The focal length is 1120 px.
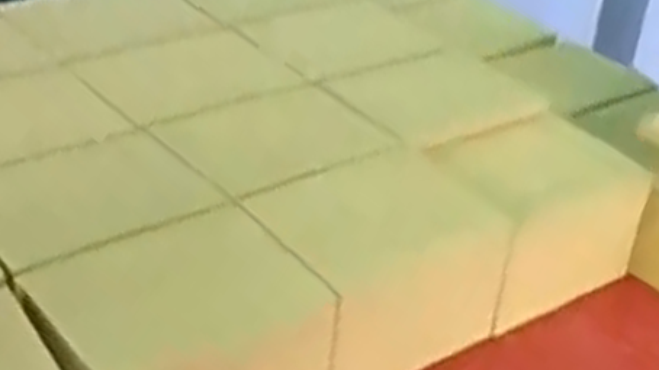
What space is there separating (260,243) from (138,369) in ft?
0.35

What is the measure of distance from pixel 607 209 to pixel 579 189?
0.104 feet

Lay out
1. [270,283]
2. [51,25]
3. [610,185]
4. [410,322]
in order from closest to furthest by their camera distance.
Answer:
[270,283] < [410,322] < [610,185] < [51,25]

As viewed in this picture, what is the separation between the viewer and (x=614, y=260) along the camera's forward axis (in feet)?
2.94

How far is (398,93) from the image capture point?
93.3 cm

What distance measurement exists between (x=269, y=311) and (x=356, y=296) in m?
0.09

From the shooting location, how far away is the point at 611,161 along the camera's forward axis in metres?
0.88

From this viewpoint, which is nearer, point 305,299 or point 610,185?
point 305,299

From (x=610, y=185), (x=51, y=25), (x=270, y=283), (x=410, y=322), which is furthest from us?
(x=51, y=25)

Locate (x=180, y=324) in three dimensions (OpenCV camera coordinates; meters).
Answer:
(-0.086, 0.081, 0.656)

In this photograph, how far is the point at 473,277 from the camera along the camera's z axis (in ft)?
2.64

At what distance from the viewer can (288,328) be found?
692mm

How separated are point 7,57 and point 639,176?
0.52 metres

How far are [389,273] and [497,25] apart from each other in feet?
1.44

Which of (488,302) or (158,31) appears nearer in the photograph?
(488,302)

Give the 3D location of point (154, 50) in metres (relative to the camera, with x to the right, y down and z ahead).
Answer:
(-0.144, -0.111, 0.945)

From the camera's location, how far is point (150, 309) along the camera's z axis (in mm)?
659

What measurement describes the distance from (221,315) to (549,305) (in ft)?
1.03

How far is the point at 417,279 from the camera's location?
0.78 m

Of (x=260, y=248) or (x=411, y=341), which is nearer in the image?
(x=260, y=248)

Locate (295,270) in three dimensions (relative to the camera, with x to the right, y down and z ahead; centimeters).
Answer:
(-2.1, 5.3, 69.3)

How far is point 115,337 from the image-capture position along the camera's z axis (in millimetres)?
646

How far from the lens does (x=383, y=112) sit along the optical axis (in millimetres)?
908
